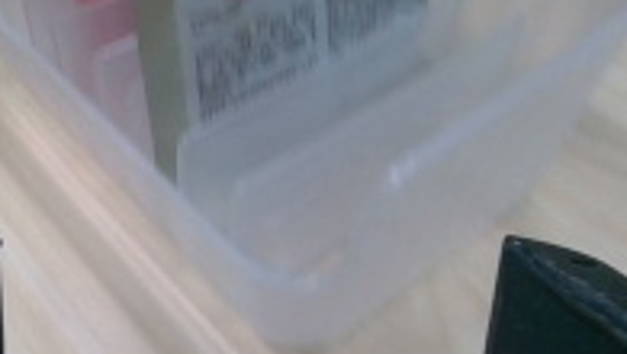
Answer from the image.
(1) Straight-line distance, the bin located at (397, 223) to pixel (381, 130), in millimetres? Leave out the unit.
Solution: 45
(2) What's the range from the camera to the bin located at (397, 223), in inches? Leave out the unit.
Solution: 7.7
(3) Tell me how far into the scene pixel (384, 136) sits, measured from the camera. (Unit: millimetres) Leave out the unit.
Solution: 237
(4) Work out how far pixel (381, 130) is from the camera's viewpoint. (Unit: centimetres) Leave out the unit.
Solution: 23.2
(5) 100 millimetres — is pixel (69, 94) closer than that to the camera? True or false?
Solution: false
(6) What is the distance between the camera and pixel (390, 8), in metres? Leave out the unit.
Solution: 0.255
